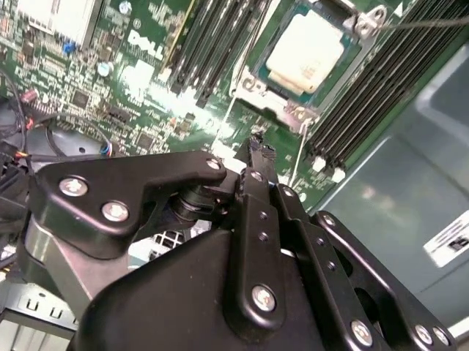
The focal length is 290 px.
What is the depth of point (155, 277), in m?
0.063
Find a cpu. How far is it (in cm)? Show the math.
Position in the image: (307, 50)
Edge pixels: (280, 37), (330, 70)
Apparent size = √((330 − 280)² + (70 − 37)²) = 60 px
True size ≈ 4.2 cm
Distance = focal length × true size ÷ apparent size = 290 × 4.2 ÷ 60 = 20.3 cm
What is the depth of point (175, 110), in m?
0.229
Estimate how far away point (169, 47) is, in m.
0.205
